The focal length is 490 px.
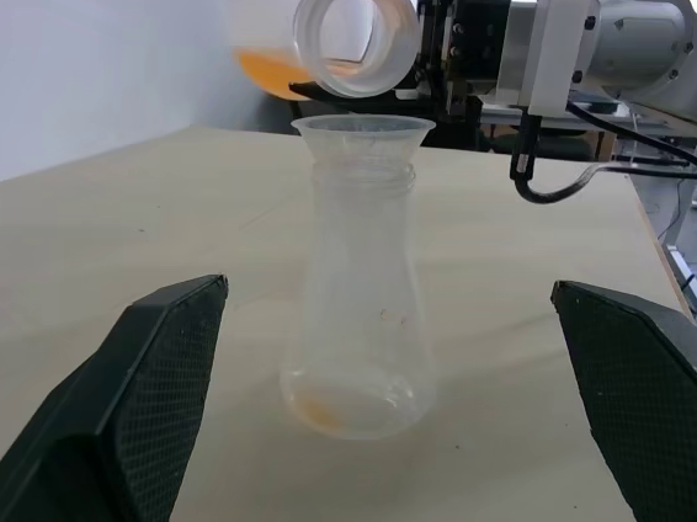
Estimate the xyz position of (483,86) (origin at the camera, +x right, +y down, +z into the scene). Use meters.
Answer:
(0.065, -0.084, 0.230)

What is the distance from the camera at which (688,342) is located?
0.068 meters

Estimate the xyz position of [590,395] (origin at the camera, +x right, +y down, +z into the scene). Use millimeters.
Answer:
(43, 24, 85)

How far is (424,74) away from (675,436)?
206 mm

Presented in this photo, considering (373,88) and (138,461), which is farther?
(373,88)

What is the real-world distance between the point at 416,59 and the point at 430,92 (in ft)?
0.056

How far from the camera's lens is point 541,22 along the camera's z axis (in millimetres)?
199

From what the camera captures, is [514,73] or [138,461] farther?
[514,73]

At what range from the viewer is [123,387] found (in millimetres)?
61

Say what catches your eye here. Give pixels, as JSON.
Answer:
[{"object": "funnel", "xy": [360, 131]}, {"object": "bottle", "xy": [360, 324]}]

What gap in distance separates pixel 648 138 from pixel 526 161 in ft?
0.512

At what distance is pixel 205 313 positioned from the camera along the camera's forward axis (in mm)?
90

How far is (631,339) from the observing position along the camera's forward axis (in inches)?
2.94

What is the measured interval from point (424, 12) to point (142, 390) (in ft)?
0.718

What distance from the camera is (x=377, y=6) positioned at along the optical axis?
227 mm

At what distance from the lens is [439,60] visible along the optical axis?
9.00 inches

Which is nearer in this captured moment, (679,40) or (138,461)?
(138,461)

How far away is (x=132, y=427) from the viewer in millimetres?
62
